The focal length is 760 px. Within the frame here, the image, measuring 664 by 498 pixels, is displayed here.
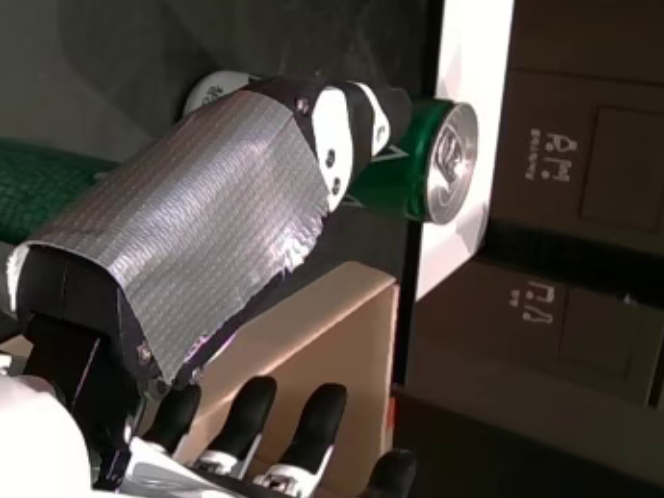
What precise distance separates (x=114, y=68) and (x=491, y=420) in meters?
2.25

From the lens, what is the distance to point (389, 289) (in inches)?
14.87

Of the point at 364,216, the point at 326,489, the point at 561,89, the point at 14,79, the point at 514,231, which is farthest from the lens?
the point at 561,89

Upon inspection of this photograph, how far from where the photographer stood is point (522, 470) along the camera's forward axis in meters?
2.43

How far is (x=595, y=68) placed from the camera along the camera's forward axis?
5.845 feet

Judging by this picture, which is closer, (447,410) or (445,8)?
(445,8)

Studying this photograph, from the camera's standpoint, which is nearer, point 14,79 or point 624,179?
point 14,79

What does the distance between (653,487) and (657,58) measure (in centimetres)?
123.3

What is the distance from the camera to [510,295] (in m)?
2.17

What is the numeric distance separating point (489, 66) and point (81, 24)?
0.49 metres

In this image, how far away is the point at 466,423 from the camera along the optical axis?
2.46m

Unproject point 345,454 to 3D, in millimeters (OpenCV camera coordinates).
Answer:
(7, 115, 424)

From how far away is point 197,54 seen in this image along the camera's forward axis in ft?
1.17

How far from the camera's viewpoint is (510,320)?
2.21m

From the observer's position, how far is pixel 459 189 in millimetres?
330

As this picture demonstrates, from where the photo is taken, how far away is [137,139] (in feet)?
1.10

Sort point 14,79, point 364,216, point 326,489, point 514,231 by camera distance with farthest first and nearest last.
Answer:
point 514,231 → point 364,216 → point 326,489 → point 14,79

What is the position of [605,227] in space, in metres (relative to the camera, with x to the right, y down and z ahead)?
(0.668, -0.051, 1.941)

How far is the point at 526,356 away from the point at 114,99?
2060mm

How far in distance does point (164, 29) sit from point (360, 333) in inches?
7.01

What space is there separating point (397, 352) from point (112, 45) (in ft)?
1.42

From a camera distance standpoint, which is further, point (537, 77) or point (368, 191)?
point (537, 77)

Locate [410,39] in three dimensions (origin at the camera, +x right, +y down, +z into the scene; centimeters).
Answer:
(5.5, -15.0, 55.3)
